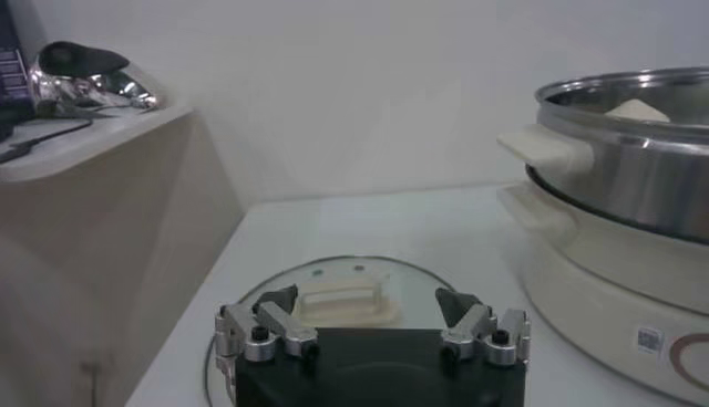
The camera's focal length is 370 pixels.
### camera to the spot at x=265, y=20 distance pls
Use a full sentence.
Looking through the camera, the spot at x=265, y=20 is about 587 mm away.

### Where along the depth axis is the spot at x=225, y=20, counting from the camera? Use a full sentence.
The range from the camera to the spot at x=225, y=20 is 588 mm.

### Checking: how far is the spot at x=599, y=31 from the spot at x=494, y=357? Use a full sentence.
The estimated distance from the spot at x=494, y=357 to the spot at x=599, y=31 is 645 mm.

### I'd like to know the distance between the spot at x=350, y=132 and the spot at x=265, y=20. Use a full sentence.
The actual distance between the spot at x=350, y=132 and the spot at x=265, y=20 is close to 228 mm.

